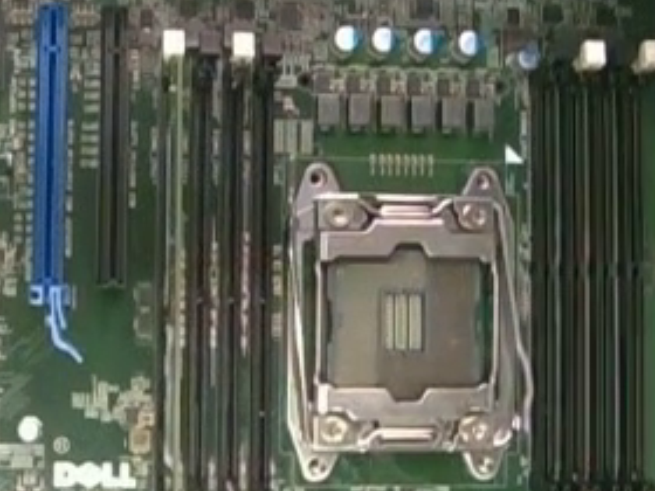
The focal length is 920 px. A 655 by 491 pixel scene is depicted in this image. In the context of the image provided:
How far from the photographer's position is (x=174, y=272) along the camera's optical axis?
0.975 feet

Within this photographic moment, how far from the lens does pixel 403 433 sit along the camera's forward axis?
309 millimetres

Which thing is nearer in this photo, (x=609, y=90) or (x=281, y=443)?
(x=281, y=443)

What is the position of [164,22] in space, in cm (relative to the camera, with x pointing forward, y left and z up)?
(30.1, 5.4, 7.4)

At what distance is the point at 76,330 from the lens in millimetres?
291

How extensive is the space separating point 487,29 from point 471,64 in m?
0.01

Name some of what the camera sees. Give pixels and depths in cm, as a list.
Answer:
- socket (405, 319): 31.4 cm

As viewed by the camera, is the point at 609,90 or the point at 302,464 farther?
the point at 609,90

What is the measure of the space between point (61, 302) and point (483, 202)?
14.3 cm

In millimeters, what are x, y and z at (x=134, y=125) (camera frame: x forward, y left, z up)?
(297, 63, 40)

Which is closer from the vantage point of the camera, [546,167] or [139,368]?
[139,368]

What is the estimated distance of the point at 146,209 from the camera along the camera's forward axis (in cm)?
29.8

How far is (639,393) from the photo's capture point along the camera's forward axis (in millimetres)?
331

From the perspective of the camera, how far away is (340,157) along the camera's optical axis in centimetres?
31.3

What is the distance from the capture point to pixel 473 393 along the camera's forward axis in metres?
0.32

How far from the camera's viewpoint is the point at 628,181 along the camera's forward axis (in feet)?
1.09

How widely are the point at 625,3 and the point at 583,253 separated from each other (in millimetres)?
89

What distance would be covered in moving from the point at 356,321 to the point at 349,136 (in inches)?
2.42
